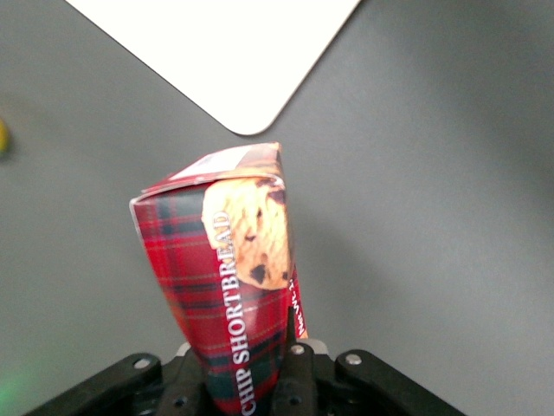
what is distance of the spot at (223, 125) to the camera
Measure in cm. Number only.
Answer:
34.1
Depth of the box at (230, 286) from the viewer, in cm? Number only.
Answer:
8.3
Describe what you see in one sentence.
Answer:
A red tartan box of chip shortbread is between black gripper fingers over a grey surface, with the rounded corner of a flat white object behind it.
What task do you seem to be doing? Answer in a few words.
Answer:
Grasping a shortbread box
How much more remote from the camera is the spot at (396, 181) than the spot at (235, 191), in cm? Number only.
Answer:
25.6
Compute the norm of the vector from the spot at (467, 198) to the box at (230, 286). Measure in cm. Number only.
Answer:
31.7
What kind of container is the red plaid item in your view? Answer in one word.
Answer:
Box
